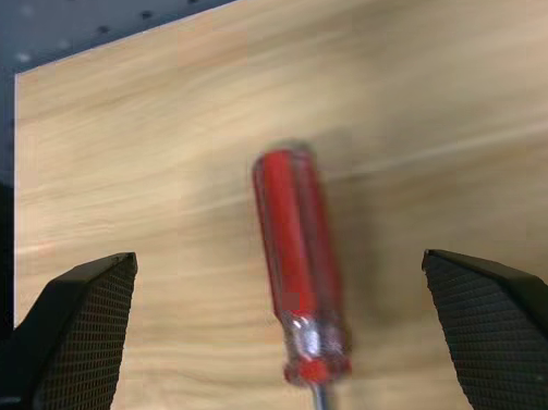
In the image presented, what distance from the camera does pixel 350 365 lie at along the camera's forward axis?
14.6 centimetres

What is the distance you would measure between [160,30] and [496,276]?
193mm

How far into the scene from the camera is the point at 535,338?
2.65 inches

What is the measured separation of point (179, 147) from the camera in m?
0.192

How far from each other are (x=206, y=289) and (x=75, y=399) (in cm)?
10.5

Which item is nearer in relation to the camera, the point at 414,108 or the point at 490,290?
the point at 490,290

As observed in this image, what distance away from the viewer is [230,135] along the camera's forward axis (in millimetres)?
188

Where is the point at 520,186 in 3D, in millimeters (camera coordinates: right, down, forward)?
(85, -6, 154)

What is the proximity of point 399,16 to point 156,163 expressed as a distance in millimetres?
121

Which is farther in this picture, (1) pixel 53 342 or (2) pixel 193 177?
(2) pixel 193 177

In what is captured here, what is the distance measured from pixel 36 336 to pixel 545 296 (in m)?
0.082

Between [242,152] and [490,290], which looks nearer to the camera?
[490,290]

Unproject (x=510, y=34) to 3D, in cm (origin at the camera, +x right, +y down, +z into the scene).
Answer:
(9.0, -6.5, 17.1)

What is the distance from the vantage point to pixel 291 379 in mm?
146

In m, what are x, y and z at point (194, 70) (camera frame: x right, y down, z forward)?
(-0.037, -0.063, 0.202)

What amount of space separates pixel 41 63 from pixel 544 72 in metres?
0.236

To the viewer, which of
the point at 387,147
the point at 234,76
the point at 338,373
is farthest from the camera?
the point at 234,76

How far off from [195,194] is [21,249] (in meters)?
0.094

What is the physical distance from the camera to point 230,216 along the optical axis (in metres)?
0.176

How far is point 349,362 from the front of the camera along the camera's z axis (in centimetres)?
14.6

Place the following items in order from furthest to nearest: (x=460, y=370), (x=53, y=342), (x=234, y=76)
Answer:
(x=234, y=76)
(x=460, y=370)
(x=53, y=342)

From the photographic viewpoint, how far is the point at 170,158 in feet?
0.630

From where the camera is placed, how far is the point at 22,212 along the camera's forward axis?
0.205 meters
